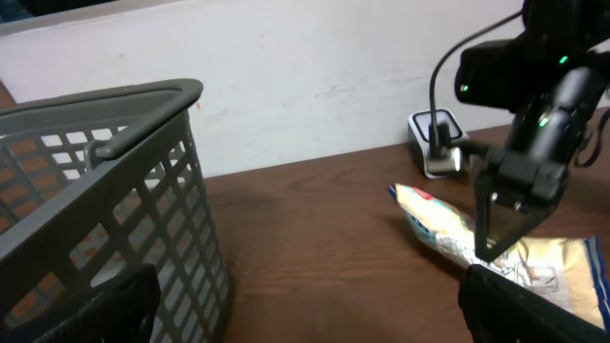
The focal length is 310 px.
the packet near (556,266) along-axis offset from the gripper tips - 5.2 in
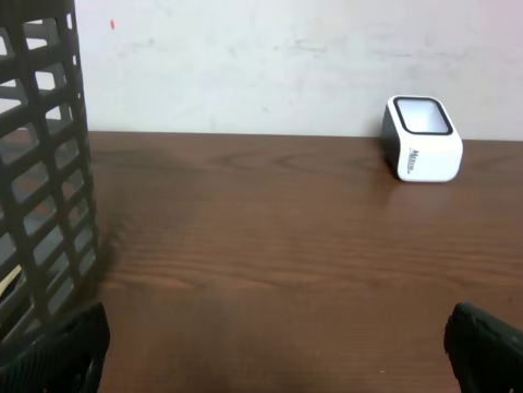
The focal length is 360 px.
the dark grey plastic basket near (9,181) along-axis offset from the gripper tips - 3.4 in
